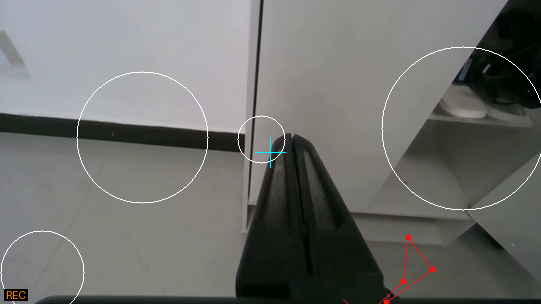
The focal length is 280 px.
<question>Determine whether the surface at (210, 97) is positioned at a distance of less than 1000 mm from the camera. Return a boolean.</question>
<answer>True</answer>
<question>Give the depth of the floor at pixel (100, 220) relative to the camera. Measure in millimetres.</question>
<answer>Around 689 mm.</answer>
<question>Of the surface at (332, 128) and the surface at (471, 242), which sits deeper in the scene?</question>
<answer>The surface at (471, 242).</answer>
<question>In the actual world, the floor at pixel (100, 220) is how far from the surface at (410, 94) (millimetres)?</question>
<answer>Around 743 mm.</answer>
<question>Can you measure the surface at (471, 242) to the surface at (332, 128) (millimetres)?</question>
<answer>Around 636 mm.</answer>
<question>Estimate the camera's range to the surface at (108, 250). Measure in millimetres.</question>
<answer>Around 646 mm.</answer>
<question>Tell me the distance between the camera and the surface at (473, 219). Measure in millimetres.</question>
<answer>Around 632 mm.</answer>
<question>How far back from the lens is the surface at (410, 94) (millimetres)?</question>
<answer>Around 386 mm.</answer>
